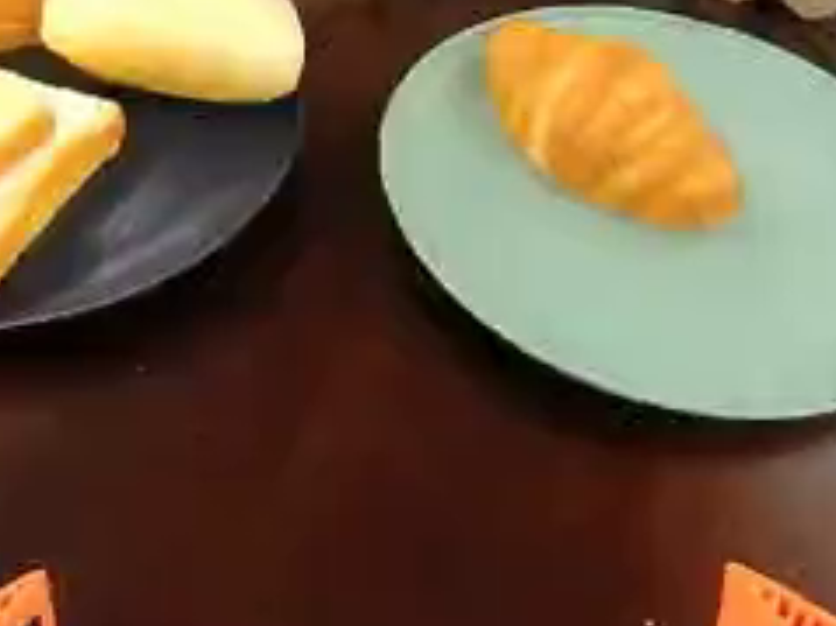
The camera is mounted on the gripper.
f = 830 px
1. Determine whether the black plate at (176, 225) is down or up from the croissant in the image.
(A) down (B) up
(A) down
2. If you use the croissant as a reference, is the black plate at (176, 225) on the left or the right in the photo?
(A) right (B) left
(B) left
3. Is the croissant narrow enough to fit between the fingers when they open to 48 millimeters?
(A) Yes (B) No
(B) No
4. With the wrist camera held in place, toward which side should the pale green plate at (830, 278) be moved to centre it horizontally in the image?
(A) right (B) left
(B) left
